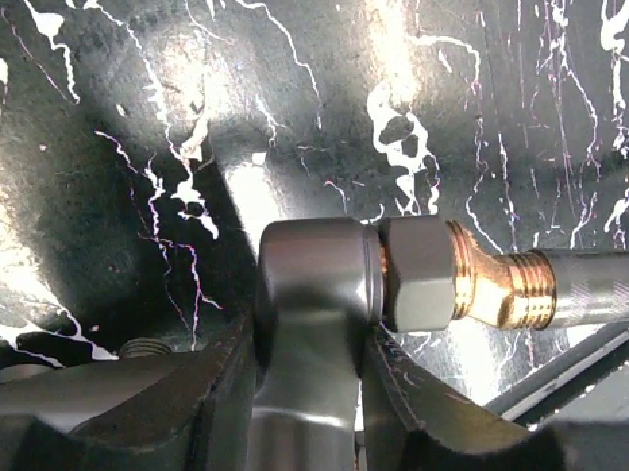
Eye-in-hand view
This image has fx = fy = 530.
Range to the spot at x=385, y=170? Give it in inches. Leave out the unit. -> 9
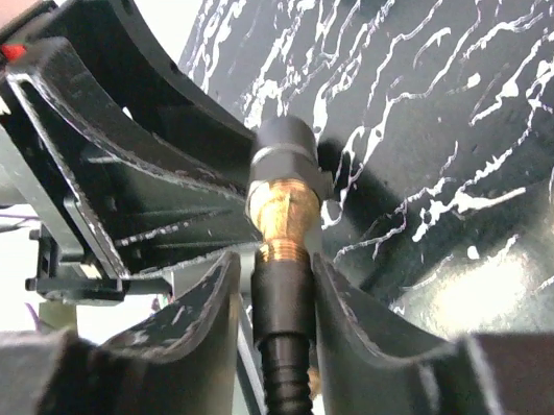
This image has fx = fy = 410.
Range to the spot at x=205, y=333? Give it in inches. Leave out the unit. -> 3
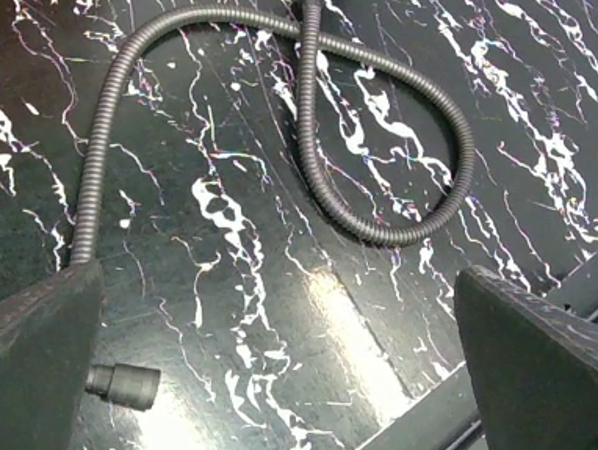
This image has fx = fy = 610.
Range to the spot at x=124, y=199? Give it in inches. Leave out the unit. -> 15
